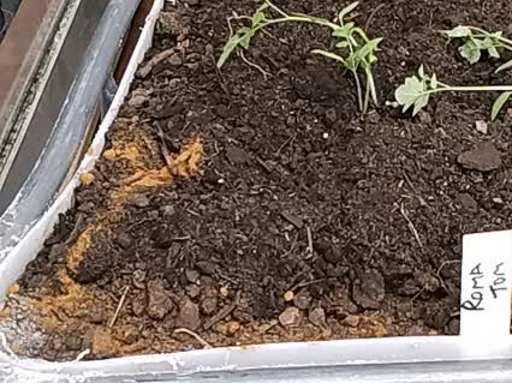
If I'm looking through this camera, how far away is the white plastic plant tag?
Measured from the camera, the white plastic plant tag is 32.6 inches away.
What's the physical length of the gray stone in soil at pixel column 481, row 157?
The maximum extent of the gray stone in soil at pixel column 481, row 157 is roughly 0.8 inches.
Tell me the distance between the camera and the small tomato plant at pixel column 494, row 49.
From where the picture was taken, the small tomato plant at pixel column 494, row 49 is about 36.4 inches away.
